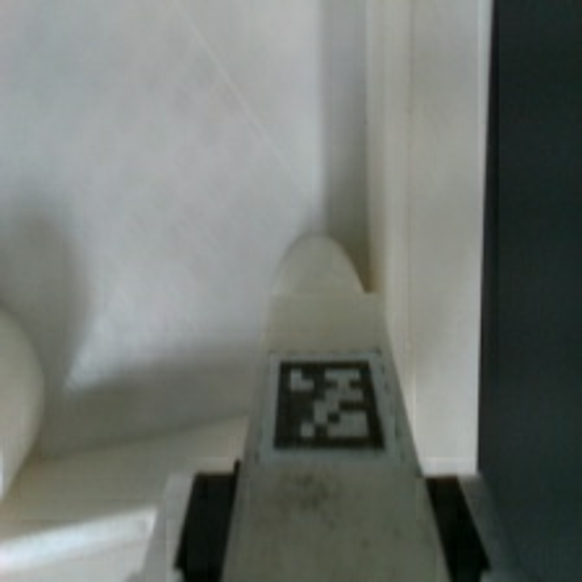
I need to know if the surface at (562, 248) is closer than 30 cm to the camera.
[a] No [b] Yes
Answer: b
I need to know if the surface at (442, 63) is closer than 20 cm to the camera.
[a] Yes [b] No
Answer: a
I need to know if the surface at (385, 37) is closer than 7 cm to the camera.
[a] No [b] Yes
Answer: a
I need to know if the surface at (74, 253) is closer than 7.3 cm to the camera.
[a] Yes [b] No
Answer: b
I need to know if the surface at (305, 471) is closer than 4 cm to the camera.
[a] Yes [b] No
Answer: b
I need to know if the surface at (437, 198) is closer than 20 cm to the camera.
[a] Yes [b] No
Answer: a
